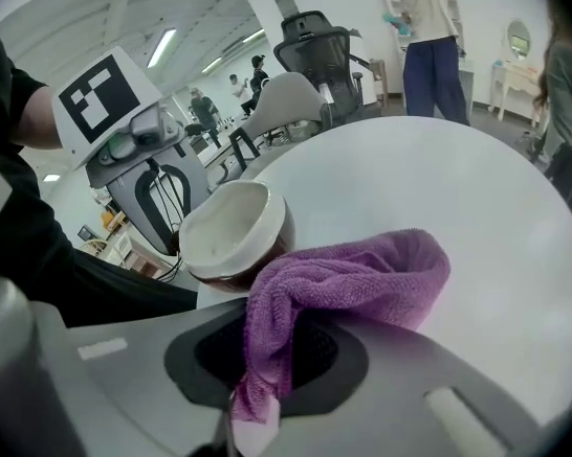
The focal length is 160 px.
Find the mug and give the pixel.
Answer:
(229, 232)

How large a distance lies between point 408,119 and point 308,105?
586 millimetres

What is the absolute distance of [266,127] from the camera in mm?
797

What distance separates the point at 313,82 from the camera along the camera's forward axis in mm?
878

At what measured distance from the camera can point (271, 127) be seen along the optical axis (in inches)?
31.50

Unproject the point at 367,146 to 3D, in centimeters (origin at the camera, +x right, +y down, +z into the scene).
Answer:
(12.8, -12.5, 21.7)

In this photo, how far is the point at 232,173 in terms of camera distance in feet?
4.864

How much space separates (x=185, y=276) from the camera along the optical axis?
1013 millimetres

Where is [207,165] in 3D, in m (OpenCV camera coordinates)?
(-0.605, -0.490, 1.097)

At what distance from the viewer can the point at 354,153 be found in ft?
0.725

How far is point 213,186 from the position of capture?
151.0 cm

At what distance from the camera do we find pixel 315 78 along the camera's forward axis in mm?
858
